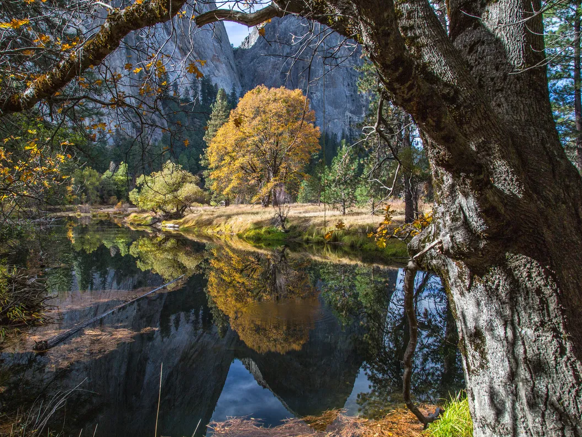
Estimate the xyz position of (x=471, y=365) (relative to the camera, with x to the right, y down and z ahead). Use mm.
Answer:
(979, 802, 2041)

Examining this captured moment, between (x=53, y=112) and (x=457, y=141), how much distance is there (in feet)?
11.6

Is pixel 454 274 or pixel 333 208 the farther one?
pixel 333 208

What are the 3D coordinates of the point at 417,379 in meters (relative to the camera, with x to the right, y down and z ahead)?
(1.81, 2.33, 5.35)

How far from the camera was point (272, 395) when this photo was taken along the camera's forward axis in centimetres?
517

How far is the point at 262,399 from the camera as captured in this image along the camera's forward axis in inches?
201

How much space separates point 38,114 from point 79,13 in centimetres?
276

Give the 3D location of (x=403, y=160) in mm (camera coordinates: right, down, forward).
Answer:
(3406, -1773, 11120)

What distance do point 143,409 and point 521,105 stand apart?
5199mm

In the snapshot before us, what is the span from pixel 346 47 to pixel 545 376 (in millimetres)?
2499

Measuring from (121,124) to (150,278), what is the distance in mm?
8901

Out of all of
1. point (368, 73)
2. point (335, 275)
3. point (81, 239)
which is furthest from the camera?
point (81, 239)

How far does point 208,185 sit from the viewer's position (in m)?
33.2

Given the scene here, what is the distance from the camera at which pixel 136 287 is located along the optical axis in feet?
31.9

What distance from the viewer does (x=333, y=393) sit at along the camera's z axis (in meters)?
5.05

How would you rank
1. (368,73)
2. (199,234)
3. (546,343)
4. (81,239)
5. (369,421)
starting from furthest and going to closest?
(199,234) → (81,239) → (368,73) → (369,421) → (546,343)

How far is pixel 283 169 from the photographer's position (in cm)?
2071

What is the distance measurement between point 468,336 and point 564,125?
11.7m

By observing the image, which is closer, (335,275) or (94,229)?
(335,275)

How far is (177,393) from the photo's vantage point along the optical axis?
5.14 metres

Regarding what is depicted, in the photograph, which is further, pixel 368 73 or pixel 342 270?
pixel 368 73

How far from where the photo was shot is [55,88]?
7.09 feet

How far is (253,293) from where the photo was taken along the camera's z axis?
951 cm
